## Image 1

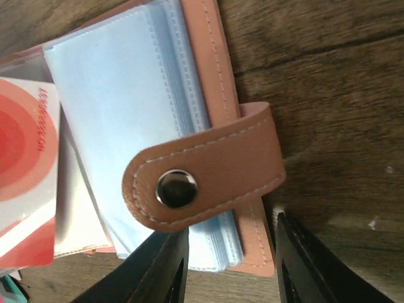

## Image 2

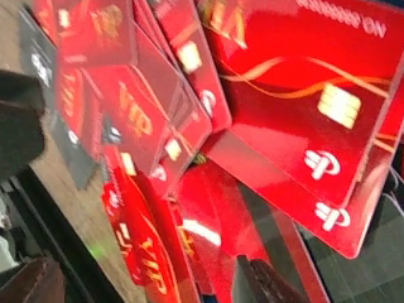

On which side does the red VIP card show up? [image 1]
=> Left
